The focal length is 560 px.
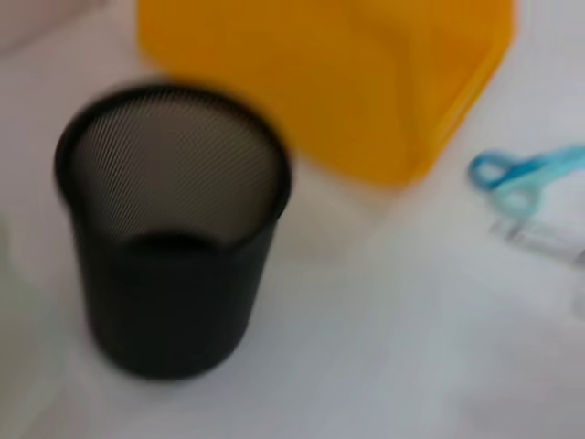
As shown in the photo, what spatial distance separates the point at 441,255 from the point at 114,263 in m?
0.207

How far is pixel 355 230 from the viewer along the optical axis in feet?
1.079

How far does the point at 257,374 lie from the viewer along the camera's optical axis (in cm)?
26.9

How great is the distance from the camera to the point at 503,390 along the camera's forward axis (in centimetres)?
28.9

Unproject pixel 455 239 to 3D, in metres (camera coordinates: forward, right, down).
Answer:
(0.340, 0.103, 0.011)

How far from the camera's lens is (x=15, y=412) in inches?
9.00

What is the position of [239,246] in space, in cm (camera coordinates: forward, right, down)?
(18.6, -1.6, 0.8)

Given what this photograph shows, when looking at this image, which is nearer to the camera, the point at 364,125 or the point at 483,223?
the point at 364,125

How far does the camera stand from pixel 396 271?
31.9 cm

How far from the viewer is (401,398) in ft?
0.906

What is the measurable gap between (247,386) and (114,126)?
0.134 meters

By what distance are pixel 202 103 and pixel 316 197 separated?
130 mm

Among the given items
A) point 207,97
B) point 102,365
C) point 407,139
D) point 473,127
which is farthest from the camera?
point 473,127

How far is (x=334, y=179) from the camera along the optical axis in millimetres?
348

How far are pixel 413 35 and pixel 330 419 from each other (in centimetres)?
18.0

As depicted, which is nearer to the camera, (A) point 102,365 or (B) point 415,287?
(A) point 102,365

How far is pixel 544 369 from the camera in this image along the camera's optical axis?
0.301m

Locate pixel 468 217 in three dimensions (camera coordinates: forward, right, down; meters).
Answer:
(0.352, 0.114, -0.003)

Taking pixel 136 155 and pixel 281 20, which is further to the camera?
pixel 281 20

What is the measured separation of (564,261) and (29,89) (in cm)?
34.3

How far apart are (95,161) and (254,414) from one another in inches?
5.27

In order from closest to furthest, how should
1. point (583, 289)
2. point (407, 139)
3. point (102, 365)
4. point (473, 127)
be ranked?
point (102, 365) < point (407, 139) < point (583, 289) < point (473, 127)

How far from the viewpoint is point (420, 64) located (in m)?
0.258
